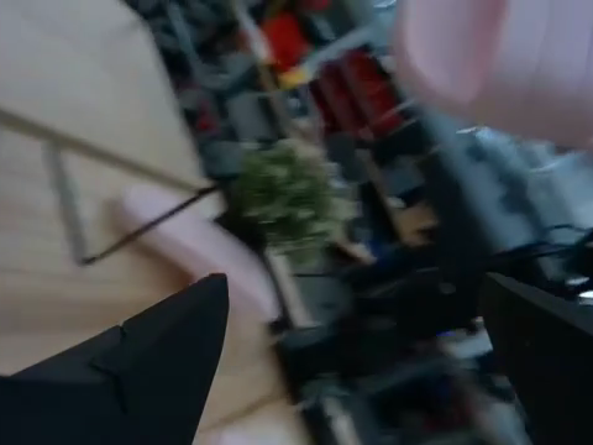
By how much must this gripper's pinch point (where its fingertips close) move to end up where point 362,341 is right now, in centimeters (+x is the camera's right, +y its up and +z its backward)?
(8.5, -16.2, -49.5)

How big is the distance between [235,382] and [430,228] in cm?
490.9

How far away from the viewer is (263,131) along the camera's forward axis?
3.360 meters

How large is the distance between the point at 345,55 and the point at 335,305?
11.619 feet

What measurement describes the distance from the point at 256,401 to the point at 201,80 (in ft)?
11.115

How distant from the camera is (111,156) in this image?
260mm

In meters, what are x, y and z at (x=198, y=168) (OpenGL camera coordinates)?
(-0.088, 0.048, -0.367)

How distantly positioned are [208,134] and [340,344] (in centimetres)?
249.5

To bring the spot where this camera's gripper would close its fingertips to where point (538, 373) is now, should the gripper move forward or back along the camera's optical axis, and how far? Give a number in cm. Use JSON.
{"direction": "back", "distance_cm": 2.8}

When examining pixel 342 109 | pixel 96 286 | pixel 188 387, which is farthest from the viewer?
pixel 342 109

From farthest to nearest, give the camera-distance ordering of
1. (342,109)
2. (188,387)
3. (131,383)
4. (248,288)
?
(342,109), (248,288), (188,387), (131,383)

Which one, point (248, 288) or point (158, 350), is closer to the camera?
point (158, 350)

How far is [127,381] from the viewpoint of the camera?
0.204 feet

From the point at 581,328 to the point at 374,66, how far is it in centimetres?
597.0

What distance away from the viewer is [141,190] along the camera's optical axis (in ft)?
1.593

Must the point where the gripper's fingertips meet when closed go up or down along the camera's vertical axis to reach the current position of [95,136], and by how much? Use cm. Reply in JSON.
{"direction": "up", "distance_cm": 7.3}

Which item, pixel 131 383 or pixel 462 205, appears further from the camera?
pixel 462 205

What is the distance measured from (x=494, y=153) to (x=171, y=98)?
5.366 metres

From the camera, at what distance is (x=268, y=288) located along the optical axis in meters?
0.612

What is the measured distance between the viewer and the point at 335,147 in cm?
316.8

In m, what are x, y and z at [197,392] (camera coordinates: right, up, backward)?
(-0.021, -0.037, -0.087)

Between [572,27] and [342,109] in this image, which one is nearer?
[572,27]

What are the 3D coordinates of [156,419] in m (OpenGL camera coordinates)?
(-0.024, -0.035, -0.071)

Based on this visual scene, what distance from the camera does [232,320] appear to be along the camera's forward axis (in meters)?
0.585

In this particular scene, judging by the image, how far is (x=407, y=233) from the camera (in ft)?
16.618

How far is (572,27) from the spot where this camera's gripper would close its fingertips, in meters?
0.226

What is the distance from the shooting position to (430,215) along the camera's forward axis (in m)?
5.112
